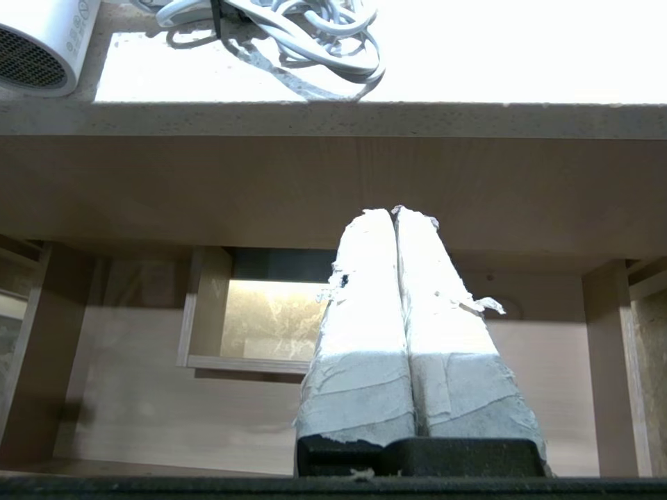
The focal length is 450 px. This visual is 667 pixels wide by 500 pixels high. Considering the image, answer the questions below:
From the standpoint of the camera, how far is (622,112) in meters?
0.251

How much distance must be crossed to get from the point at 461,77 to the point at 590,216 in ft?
0.794

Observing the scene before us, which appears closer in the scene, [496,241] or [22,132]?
[22,132]

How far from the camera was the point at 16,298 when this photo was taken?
77.1cm

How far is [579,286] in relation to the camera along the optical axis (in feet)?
2.395

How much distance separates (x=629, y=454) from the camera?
0.582 meters

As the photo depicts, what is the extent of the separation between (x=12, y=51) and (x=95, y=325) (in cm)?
61.8

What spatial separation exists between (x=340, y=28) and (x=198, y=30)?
95 mm

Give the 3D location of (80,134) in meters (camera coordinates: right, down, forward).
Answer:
(-0.169, -0.078, 0.309)

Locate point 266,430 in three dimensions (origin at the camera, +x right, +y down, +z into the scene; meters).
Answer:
(-0.104, 0.284, 0.708)

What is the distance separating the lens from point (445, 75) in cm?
26.5

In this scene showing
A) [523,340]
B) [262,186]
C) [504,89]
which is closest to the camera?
[504,89]

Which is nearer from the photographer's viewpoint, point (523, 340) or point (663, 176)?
point (663, 176)

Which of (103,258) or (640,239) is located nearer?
(640,239)

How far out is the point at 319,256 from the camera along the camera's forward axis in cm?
80.0

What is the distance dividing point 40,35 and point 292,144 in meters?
0.154

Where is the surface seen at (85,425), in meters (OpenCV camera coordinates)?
(-0.402, 0.285, 0.743)

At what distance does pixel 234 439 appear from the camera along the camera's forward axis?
71.0 centimetres

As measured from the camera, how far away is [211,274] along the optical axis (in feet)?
2.388

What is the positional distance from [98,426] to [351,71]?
0.727 metres

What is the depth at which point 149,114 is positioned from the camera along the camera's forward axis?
28.8cm

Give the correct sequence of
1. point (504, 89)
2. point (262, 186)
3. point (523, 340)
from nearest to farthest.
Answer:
point (504, 89) → point (262, 186) → point (523, 340)

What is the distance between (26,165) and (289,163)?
229 millimetres
